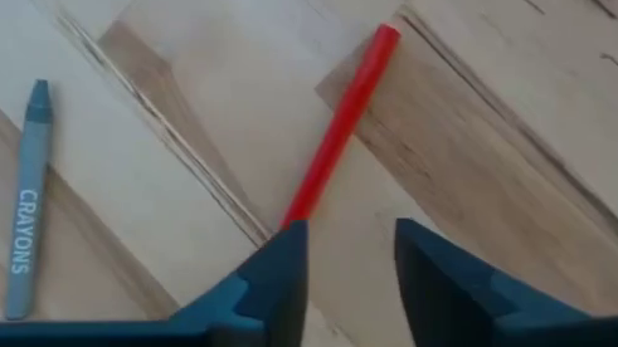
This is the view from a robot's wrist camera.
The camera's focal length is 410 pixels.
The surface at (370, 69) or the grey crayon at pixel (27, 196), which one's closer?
surface at (370, 69)
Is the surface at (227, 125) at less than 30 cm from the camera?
Yes
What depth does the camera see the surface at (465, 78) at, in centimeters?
12.6
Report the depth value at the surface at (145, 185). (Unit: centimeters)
14.7
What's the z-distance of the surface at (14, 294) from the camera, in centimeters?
15.0
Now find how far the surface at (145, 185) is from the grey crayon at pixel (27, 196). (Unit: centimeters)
4.4
